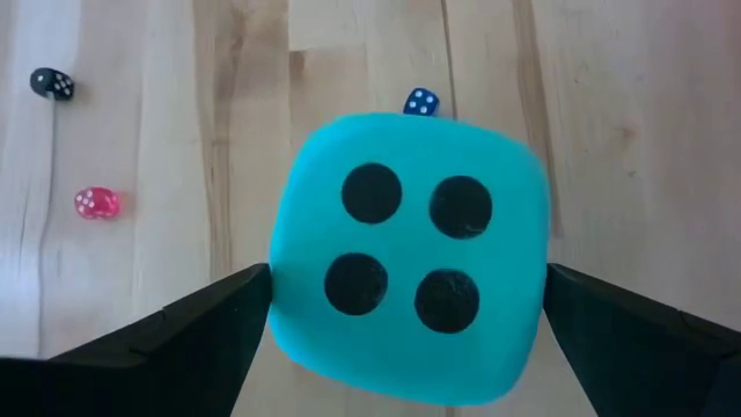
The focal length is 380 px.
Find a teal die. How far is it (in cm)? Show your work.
Pixel: (410, 241)
Endpoints: (386, 393), (432, 118)
Size in the image = √((432 - 386)² + (393 - 118)²) = 279 px
Physical size ≈ 7.4 cm
Depth = focal length · physical size / size in the image = 380 · 7.4 / 279 = 10.1 cm
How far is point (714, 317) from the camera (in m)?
0.161
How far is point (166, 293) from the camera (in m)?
0.193
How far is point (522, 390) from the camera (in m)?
0.165
